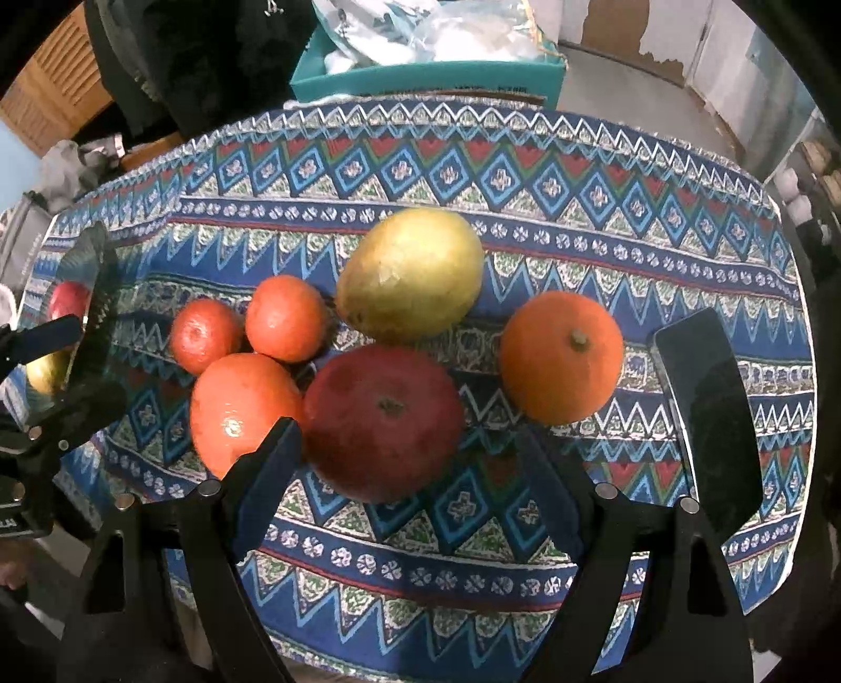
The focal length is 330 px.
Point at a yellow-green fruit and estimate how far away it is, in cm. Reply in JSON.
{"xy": [410, 280], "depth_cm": 13.1}
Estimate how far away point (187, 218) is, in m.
0.207
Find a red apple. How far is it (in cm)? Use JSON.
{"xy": [383, 413], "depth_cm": 11.3}
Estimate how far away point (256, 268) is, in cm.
20.1
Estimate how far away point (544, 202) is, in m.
0.193
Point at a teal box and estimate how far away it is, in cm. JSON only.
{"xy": [530, 79], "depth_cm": 28.0}
